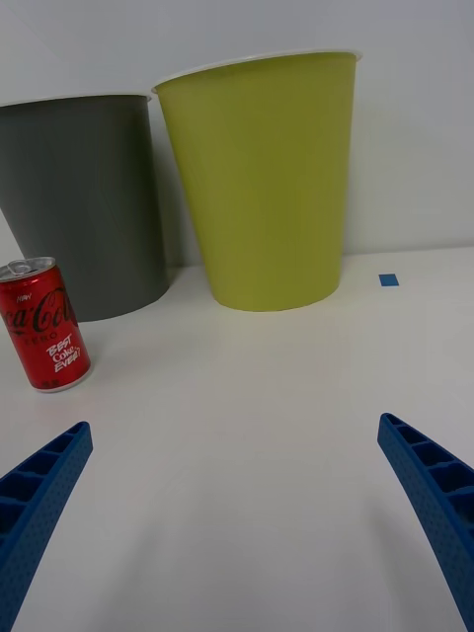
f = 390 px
Between the gray bin at 90,197 and the red can at 44,324, what's the distance?
(A) 23 mm
(B) 44 mm
(C) 83 mm
(D) 157 mm
D
Which is closer to the camera if you compare the red can at 44,324 and the gray bin at 90,197?
(A) the gray bin
(B) the red can
B
Report the point-to-point distance between point 116,274 and the yellow-green bin at 268,179.
(A) 1837 mm
(B) 422 mm
(C) 202 mm
(D) 880 mm
C
Which of the two, the yellow-green bin at 268,179 or point 278,308, is further from the camera?
(A) the yellow-green bin at 268,179
(B) point 278,308
B
What's the distance from my viewpoint to point 116,274?
(A) 437 mm
(B) 220 mm
A
Depth of point 296,172 from the viewer?
(A) 857 mm
(B) 546 mm
(C) 347 mm
C
